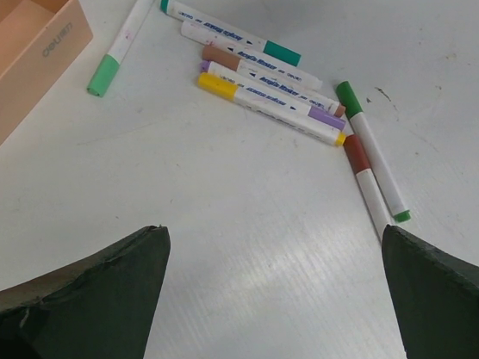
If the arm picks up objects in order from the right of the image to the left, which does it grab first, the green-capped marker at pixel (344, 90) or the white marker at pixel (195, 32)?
The green-capped marker
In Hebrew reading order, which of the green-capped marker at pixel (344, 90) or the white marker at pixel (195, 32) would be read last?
The white marker
